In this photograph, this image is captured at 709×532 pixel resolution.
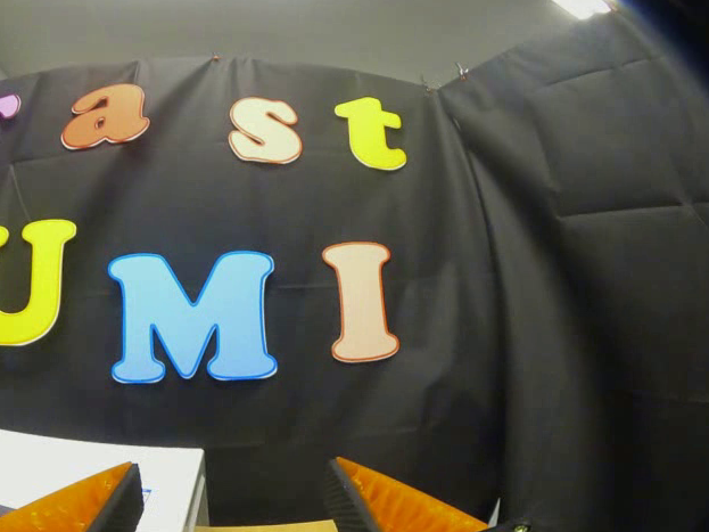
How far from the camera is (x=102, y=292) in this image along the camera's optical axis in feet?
1.89

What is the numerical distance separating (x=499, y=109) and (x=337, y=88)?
17.66 inches

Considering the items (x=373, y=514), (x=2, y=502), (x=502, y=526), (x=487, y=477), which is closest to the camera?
(x=502, y=526)

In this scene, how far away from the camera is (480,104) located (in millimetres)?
885

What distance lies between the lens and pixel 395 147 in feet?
3.08

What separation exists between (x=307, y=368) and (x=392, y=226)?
41.7 cm

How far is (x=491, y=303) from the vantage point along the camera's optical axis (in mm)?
824

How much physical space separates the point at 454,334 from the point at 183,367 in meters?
0.60

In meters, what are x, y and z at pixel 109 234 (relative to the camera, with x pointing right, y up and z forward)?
(-0.479, 0.089, 0.608)

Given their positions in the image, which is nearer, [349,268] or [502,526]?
[502,526]

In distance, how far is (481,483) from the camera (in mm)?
768

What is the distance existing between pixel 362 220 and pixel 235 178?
0.30 meters

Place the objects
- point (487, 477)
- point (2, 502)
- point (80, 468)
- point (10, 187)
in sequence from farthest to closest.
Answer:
point (487, 477) > point (10, 187) > point (80, 468) > point (2, 502)

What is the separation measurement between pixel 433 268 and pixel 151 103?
2.682 feet

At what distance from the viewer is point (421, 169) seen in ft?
3.11

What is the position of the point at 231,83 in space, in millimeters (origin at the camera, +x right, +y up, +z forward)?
(-274, 563, 823)

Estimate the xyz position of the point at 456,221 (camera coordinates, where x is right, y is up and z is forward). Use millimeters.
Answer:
(267, 131, 905)

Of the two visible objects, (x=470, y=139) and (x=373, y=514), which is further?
(x=470, y=139)

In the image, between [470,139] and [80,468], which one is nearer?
[80,468]

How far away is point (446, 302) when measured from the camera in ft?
2.75

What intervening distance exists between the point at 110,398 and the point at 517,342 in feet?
2.81

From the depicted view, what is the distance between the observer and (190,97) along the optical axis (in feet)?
2.51

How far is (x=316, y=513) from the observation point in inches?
24.73
